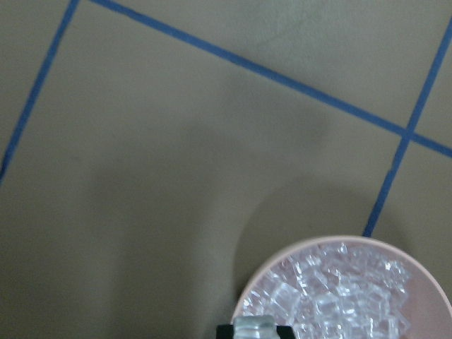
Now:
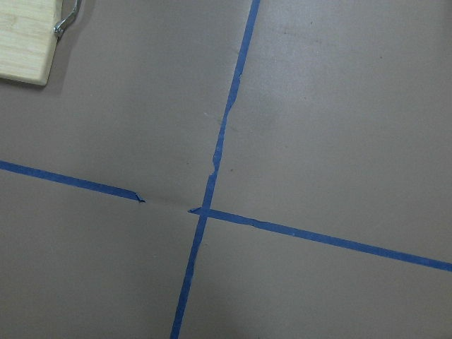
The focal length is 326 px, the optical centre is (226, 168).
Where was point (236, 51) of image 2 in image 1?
out of view
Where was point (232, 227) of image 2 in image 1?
[108, 17]
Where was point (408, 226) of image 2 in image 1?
[302, 51]
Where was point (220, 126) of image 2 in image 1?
out of view
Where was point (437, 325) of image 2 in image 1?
[311, 162]
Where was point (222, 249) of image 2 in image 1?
[95, 38]
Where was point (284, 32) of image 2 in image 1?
out of view
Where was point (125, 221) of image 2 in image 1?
out of view
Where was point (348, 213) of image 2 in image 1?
[238, 25]
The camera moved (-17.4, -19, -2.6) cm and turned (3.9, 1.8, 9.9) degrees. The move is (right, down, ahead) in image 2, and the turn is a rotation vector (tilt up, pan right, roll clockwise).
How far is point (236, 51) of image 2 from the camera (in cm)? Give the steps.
Match in image 1: out of view, so can't triangulate
Estimated depth ≈ 41.2 cm
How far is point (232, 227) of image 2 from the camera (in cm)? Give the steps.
Match in image 1: (108, 17)
Lens distortion: small
Without the rotation = (108, 17) rotated by (-3.9, -1.8, -9.9) degrees = (78, 64)
Disparity in y = 64 − 227 = -163 px
Pixels from centre = 64 − 168 = -104 px
Depth = (focal length × move down − pixels from centre × move ahead) / disparity = (326 × (-19) − (-104) × (-2.6)) / (-163) = (-6194 − 270.4) / (-163) = -6464.4 / (-163) = 39.7 cm
